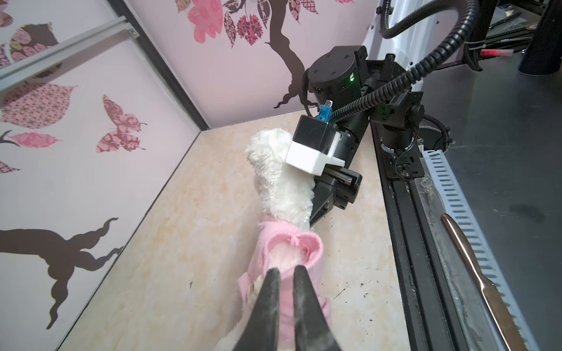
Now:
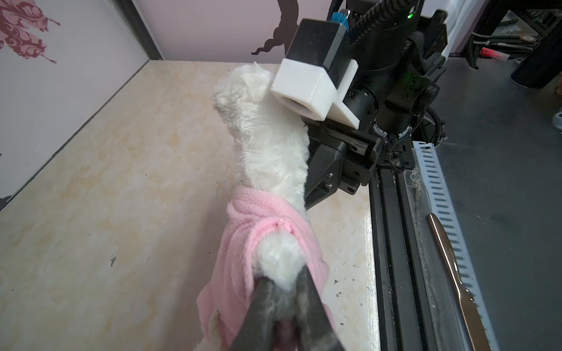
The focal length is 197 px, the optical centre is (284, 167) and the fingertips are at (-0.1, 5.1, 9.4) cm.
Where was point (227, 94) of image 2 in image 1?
[259, 154]
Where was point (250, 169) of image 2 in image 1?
[274, 208]
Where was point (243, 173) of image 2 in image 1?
[269, 210]
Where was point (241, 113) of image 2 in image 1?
[268, 168]
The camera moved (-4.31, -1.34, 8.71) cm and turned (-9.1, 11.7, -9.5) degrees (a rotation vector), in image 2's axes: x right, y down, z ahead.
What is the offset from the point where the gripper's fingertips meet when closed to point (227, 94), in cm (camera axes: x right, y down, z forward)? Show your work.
Same point in image 1: (259, 154)
Lens distortion: small, but non-square pixels can throw off triangulation
Depth by eye ≈ 13.9 cm
Right of the camera ≈ -4.0 cm
Down from the camera ≈ -4.8 cm
Offset = (right, down, depth) - fingertips = (-4.0, -4.8, 13.9) - (-0.1, 5.1, 9.4) = (-3.9, -9.9, 4.5) cm
If I closed now, would that point be between the fingertips? no
